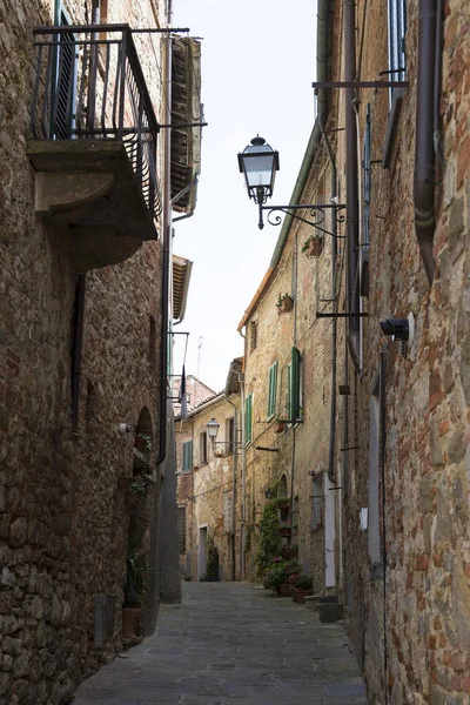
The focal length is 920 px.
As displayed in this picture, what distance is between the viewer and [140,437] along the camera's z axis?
38.2ft

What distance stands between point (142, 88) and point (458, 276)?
4618mm

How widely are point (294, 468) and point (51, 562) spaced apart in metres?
12.3

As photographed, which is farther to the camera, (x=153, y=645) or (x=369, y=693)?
(x=153, y=645)

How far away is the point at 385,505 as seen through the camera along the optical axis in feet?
19.5

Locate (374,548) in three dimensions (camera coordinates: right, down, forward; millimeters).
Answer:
(1010, 1419, 6660)

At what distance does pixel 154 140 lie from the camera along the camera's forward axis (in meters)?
8.29

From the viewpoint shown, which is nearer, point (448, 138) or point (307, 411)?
point (448, 138)

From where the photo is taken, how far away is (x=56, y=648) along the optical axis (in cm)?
690

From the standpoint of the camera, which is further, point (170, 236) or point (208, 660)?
point (170, 236)

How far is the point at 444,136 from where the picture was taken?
363 cm

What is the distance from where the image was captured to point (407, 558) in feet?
15.7

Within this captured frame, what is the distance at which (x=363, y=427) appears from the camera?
8430mm

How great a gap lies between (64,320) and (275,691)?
148 inches

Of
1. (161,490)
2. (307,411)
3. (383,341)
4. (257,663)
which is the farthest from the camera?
(307,411)

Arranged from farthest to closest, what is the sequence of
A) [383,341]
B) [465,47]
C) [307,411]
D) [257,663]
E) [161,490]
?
[307,411] > [161,490] > [257,663] > [383,341] > [465,47]

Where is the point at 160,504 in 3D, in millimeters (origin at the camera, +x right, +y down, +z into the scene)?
(-1074, 2190, 13219)

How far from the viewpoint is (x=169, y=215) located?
13695 millimetres

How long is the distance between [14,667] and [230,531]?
21043mm

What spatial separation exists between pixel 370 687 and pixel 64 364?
3446mm

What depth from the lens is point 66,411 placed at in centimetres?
729

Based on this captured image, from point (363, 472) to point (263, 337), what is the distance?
15872 millimetres

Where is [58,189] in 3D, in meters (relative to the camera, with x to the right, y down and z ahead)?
(-1.21, -1.11, 6.28)
